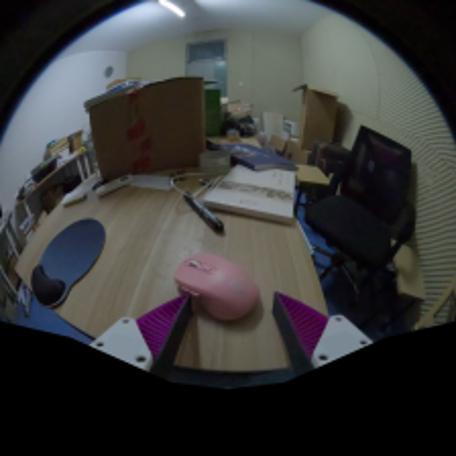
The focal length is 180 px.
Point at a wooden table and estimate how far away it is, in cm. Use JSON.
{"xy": [143, 235], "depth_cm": 29.8}
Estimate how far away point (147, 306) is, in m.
0.191
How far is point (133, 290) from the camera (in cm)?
20.8
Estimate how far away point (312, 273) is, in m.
0.230
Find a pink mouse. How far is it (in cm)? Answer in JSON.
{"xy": [218, 288], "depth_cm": 16.9}
